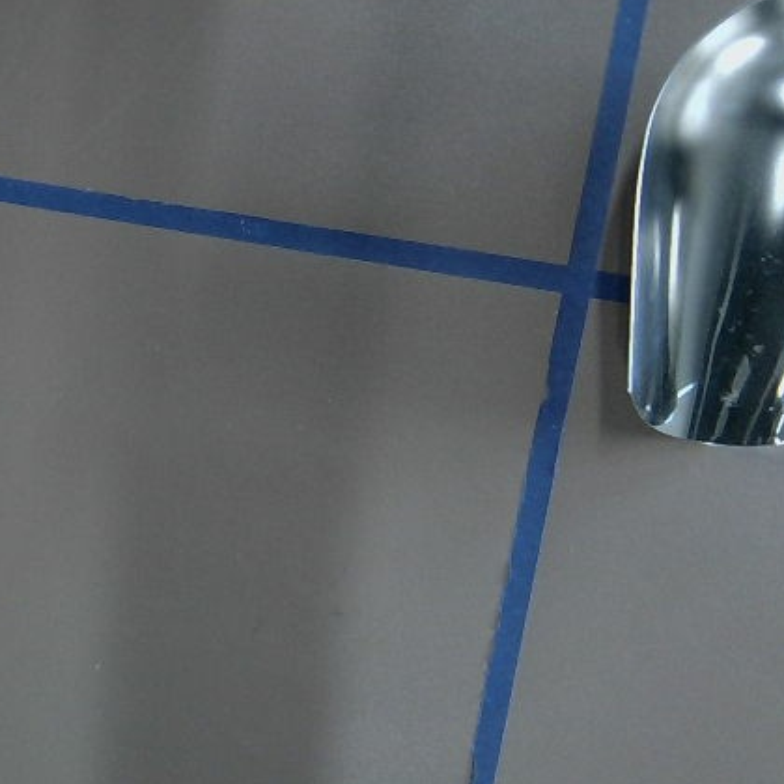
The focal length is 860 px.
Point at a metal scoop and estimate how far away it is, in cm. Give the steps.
Position in the image: (747, 303)
Edges: (747, 6), (747, 445)
Apparent span = 445 - 6 = 439 px
Physical span ~ 14.1 cm
Depth = focal length * physical span / apparent span = 860 * 14.1 / 439 = 27.6 cm
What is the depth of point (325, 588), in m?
0.329
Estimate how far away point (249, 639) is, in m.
0.333
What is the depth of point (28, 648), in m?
0.345
